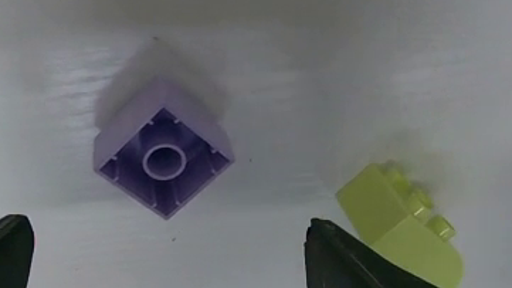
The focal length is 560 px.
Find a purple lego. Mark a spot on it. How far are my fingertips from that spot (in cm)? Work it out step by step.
Where the fingertips would meet: at (158, 230), depth ~ 14.9 cm
Purple lego: at (163, 148), depth ~ 17.6 cm
Forward = object depth - fingertip depth = 17.6 - 14.9 = 2.7 cm
Right of the fingertips ~ 0.0 cm
Down from the fingertips ~ -2.3 cm
Distance = sqrt(forward**2 + right**2 + down**2) = sqrt(2.7**2 + 0.0**2 + (-2.3)**2) = 3.5 cm
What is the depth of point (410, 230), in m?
0.19
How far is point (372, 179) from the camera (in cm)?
20.4
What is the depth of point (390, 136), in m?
0.20
